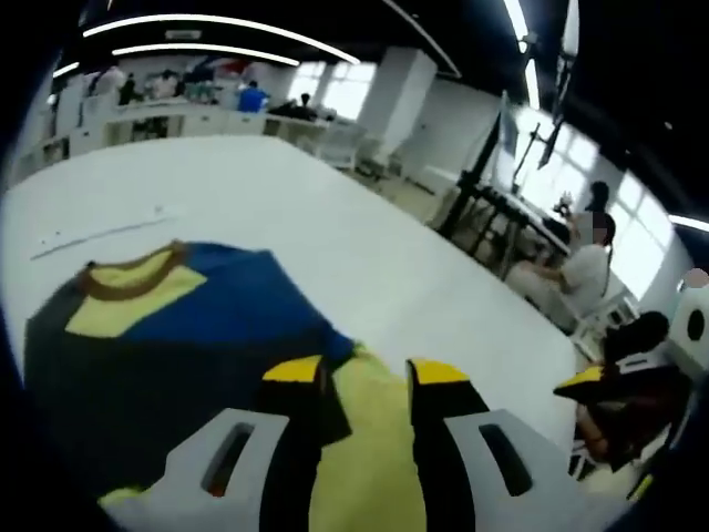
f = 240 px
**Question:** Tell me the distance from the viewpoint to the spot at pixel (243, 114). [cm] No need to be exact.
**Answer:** 160 cm

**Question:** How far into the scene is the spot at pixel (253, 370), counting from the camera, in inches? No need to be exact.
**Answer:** 5 in

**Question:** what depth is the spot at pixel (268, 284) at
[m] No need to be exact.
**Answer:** 0.21 m

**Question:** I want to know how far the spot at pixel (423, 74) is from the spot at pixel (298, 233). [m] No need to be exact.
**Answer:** 4.66 m

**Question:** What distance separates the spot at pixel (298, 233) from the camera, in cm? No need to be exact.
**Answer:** 31 cm

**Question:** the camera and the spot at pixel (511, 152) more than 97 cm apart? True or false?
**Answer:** false

